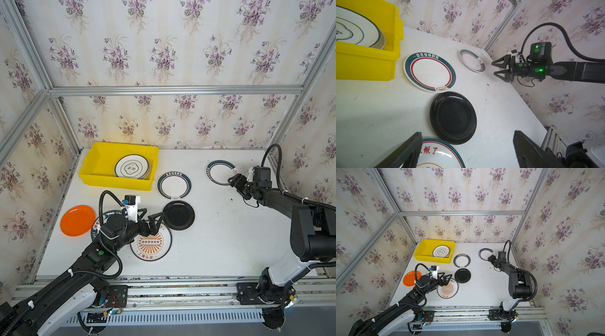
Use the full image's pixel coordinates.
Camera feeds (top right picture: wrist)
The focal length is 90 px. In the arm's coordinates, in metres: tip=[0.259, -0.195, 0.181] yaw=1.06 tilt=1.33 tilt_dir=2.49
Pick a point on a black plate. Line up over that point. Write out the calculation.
Black plate: at (453, 117)
Going straight down, the gripper lands at: (427, 166)
Gap right in the picture ≈ 0.042 m
Gap up in the picture ≈ 0.109 m
Picture right, in the arm's axes = (cos(yaw), sin(yaw)) = (cos(1.06), sin(1.06)) = (0.489, 0.872)
Picture up, in the arm's axes = (-sin(yaw), cos(yaw)) = (-0.872, 0.489)
Move = gap right × picture right + gap up × picture up = 0.042 × (0.489, 0.872) + 0.109 × (-0.872, 0.489) = (-0.075, 0.090) m
Target = tip + move = (0.259, -0.195) + (-0.075, 0.090) = (0.184, -0.105) m
Distance to move = √((-0.075)² + 0.090²) = 0.117 m
Lined up already (within 0.02 m)? 0.117 ≥ 0.02, so no
